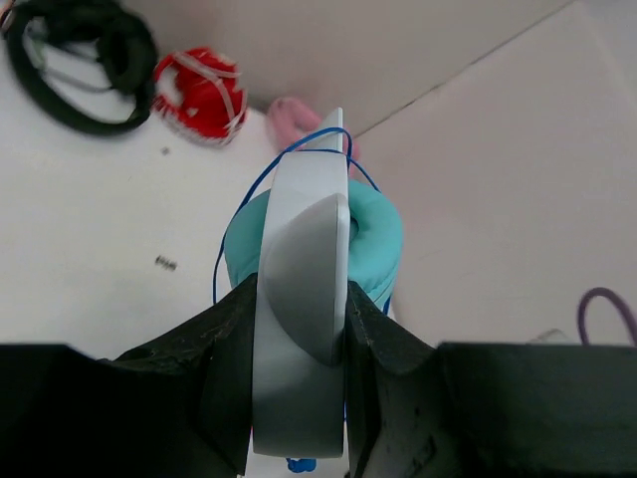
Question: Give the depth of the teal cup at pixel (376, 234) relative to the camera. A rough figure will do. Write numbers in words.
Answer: six inches

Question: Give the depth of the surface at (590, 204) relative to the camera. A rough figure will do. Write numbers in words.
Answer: twenty-seven inches

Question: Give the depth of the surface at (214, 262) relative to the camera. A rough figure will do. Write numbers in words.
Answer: twenty-one inches

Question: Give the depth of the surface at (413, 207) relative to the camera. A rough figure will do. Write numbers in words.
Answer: thirty-five inches

